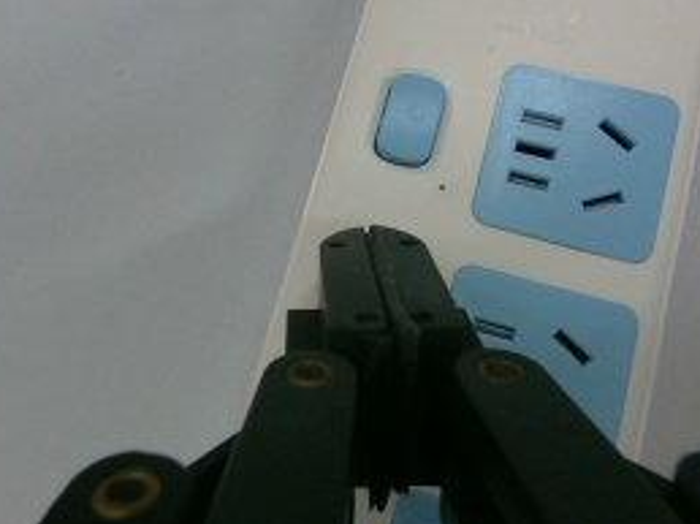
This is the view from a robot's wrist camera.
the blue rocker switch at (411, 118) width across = 1.2 cm
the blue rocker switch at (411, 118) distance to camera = 11.7 cm
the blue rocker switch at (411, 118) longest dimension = 1.8 cm
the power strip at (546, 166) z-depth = 11.4 cm
